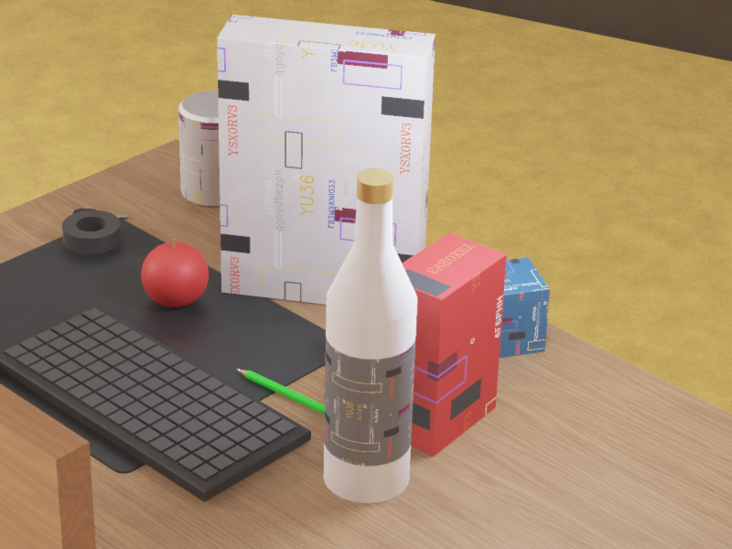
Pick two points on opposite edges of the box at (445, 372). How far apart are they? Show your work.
Real span ≈ 19.4 cm
Endpoints: (440, 450), (456, 235)
Apparent span = √((456 - 440)² + (450 - 235)²) = 216 px
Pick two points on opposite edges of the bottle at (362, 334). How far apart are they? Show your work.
Real span ≈ 7.4 cm
Endpoints: (326, 333), (415, 337)
Apparent span = √((415 - 326)² + (337 - 333)²) = 89 px
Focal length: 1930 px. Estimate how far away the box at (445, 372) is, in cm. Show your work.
Depth = focal length × real span / apparent span = 1930 × 19.4 / 216 = 173.3 cm
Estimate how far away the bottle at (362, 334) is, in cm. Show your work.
Depth = focal length × real span / apparent span = 1930 × 7.4 / 89 = 160.5 cm
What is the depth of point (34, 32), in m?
4.644
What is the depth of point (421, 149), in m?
1.836
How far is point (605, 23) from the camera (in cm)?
469.2
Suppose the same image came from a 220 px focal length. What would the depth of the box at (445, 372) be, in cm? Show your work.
Depth = focal length × real span / apparent span = 220 × 19.4 / 216 = 19.8 cm
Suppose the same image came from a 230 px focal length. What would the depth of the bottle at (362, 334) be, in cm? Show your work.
Depth = focal length × real span / apparent span = 230 × 7.4 / 89 = 19.1 cm
